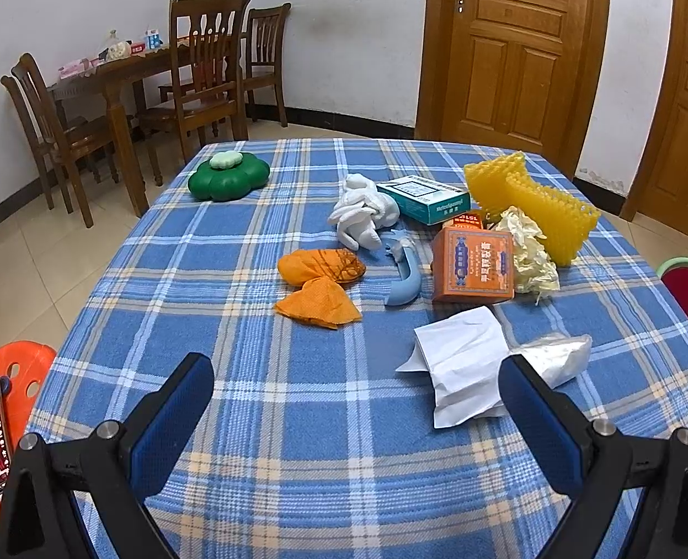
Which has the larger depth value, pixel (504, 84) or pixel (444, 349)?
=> Ranking pixel (504, 84) and pixel (444, 349) by depth, the farther comes out as pixel (504, 84).
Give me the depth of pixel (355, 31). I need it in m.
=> The scene depth at pixel (355, 31) is 1.65 meters.
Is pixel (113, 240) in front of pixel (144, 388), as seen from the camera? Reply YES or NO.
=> NO
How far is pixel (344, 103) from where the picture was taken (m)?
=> Pixel (344, 103) is at a depth of 2.02 meters.
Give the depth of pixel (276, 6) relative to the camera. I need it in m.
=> Looking through the camera, pixel (276, 6) is about 1.75 meters away.
